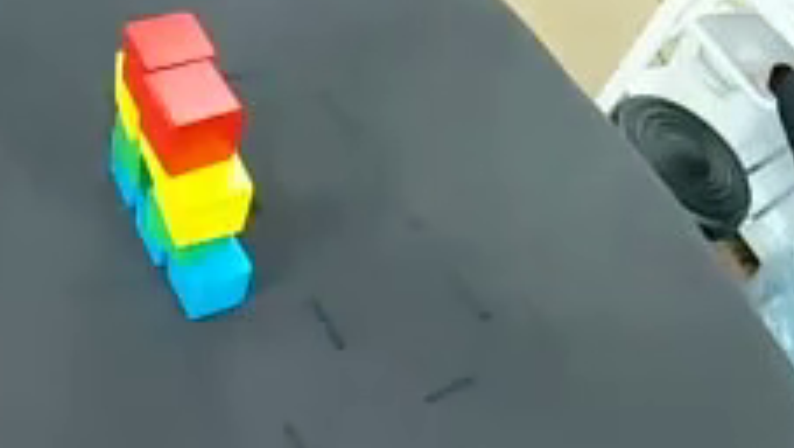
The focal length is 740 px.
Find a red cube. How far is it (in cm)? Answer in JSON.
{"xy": [190, 110], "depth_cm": 26.2}
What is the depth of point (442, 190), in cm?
44.8
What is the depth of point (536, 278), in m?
0.436
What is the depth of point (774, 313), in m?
1.140
